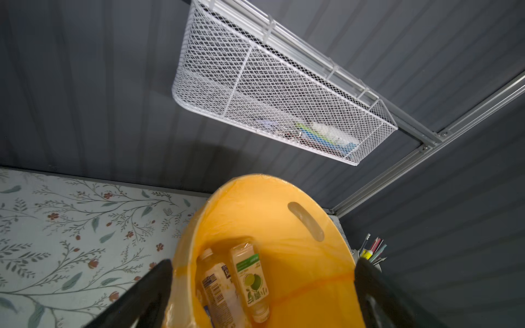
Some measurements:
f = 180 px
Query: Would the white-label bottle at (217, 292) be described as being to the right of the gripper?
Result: nope
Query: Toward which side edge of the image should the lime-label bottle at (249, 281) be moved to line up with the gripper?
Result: right
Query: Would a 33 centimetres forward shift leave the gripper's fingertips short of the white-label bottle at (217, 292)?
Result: nope
